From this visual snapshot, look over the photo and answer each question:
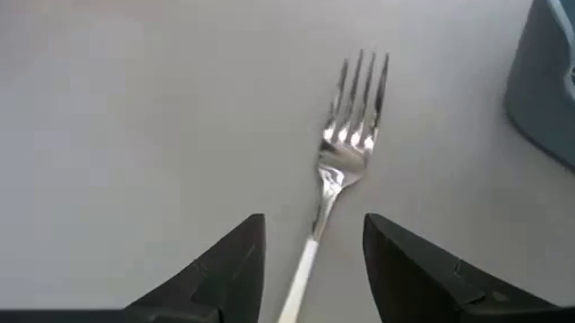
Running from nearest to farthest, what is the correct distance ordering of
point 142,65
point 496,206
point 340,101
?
point 496,206, point 340,101, point 142,65

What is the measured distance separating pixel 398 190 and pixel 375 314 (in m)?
0.057

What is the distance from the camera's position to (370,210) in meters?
0.175

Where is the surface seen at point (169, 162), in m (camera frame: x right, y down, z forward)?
(-0.064, 0.001, 0.202)

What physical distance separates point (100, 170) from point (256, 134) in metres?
0.090

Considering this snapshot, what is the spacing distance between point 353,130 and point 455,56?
0.069 meters

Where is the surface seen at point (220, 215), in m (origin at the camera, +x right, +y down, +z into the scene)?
(-0.033, 0.027, 0.186)

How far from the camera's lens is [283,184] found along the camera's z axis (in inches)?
7.33

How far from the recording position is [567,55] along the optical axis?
115 mm

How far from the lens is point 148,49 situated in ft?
0.775

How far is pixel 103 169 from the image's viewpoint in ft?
0.681

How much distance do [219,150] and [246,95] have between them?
0.117 ft

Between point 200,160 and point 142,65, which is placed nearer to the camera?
point 200,160

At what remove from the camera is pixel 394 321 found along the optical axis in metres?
0.085

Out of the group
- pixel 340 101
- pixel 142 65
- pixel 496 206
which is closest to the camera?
pixel 496 206

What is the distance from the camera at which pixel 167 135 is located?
8.24 inches

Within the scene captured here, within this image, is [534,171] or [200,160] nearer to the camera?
[534,171]

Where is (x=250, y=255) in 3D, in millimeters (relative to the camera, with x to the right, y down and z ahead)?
(-8, 20, 78)

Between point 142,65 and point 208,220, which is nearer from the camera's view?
point 208,220

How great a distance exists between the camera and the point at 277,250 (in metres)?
0.174

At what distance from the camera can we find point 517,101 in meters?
0.162

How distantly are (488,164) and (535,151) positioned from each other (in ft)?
0.073

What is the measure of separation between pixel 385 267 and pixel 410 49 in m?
0.151
